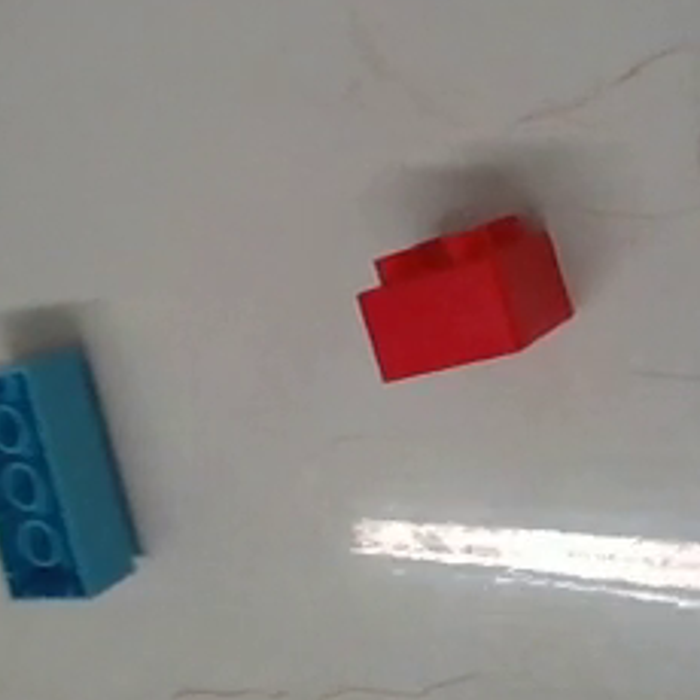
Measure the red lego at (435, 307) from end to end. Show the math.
Physical span ≈ 4.1 cm
Opposite edges: (366, 329), (558, 269)
Span in pixels = √((558 - 366)² + (329 - 269)²) = 201 px
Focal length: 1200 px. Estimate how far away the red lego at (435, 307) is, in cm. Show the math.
Distance from the camera = focal length × physical span / span in pixels = 1200 × 4.1 / 201 = 24.5 cm
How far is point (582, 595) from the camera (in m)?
0.27
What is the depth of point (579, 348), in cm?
25.4
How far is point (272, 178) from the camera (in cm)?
28.1
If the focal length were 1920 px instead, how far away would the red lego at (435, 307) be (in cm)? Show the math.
Distance from the camera = focal length × physical span / span in pixels = 1920 × 4.1 / 201 = 39.2 cm
